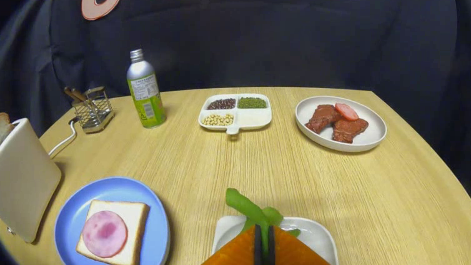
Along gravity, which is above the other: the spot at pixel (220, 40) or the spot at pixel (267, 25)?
It's the spot at pixel (267, 25).

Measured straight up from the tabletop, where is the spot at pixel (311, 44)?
Its height is 16.4 centimeters.

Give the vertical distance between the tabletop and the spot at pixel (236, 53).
Its height is 11.9 centimeters.

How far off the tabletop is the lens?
It's 24.0 centimeters up.

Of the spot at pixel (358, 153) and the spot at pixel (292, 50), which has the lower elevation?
The spot at pixel (358, 153) is lower.

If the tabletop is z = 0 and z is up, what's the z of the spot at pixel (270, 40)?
It's 16.7 centimeters up.

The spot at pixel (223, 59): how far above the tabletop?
It's 9.7 centimeters up.

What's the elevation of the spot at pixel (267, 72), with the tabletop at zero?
Its height is 4.5 centimeters.

